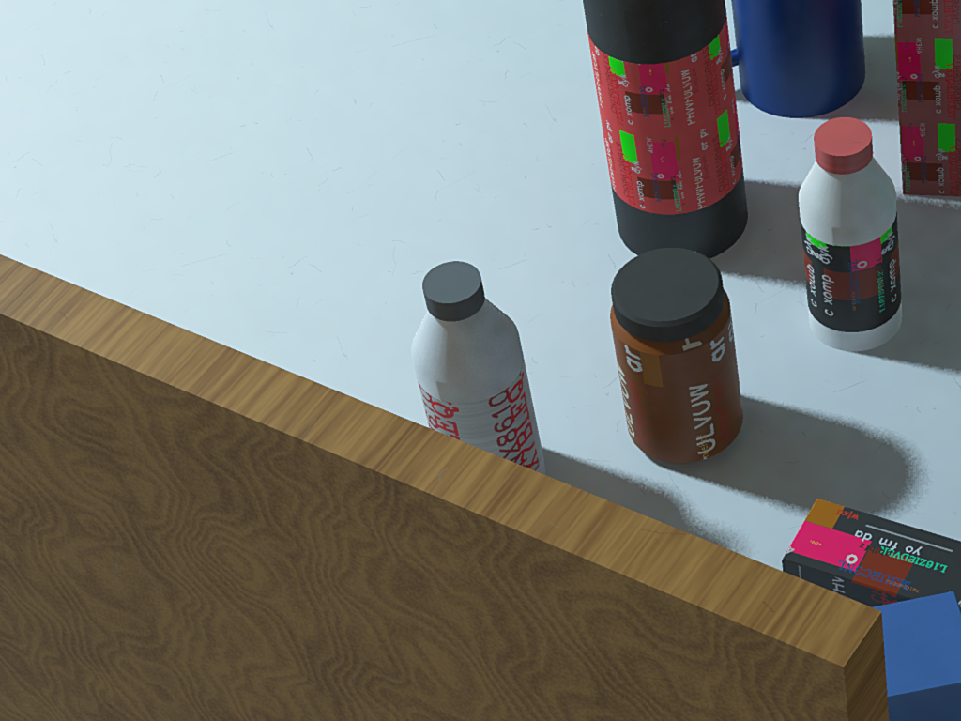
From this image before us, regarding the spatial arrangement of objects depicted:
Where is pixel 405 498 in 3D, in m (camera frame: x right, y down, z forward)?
(-0.021, 0.038, 0.755)

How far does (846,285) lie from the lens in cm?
145.7

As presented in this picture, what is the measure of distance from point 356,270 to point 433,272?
0.755 ft

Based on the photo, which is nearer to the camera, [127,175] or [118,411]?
[118,411]

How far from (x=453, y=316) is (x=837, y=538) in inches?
8.66

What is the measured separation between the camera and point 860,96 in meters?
1.64

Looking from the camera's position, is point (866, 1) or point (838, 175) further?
point (866, 1)

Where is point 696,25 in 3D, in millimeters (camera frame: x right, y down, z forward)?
(114, -177, 1443)

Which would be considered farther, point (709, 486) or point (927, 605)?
point (709, 486)

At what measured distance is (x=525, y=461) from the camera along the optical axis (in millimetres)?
1433

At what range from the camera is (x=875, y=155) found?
1.60 meters

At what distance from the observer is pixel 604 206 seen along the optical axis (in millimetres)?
1603

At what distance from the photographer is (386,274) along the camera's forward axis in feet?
5.22

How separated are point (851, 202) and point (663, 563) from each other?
73.3 cm

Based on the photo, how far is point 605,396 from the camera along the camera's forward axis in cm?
149.7

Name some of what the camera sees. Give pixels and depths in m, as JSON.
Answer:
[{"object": "jar", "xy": [676, 355], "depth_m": 1.388}]

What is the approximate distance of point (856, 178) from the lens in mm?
1417
